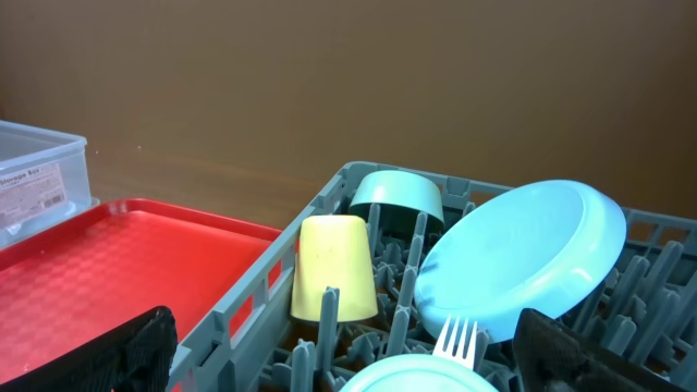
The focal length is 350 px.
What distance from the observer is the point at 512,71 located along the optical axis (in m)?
0.518

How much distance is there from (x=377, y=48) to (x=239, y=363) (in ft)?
1.598

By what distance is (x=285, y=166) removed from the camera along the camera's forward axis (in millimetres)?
681

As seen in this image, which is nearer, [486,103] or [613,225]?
[613,225]

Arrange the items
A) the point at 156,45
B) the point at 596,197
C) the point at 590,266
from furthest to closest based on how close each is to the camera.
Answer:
1. the point at 156,45
2. the point at 596,197
3. the point at 590,266

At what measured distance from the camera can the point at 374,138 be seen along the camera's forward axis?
0.613 meters

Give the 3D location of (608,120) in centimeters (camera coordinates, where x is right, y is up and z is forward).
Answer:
(38.2, 10.8, 50.7)

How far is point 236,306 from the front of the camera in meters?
0.230

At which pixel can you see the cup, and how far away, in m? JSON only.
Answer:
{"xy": [334, 267], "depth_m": 0.285}

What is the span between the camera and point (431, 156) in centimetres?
59.7

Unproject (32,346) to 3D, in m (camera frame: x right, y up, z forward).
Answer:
(-0.262, -0.127, 0.293)

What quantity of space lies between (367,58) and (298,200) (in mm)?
259

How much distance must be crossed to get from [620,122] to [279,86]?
53.6 cm

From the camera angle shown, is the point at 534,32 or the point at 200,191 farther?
the point at 200,191

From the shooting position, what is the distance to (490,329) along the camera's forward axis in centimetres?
24.2

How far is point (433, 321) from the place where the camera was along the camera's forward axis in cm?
28.3

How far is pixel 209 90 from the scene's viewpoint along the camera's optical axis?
668 millimetres

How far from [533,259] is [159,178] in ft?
2.001
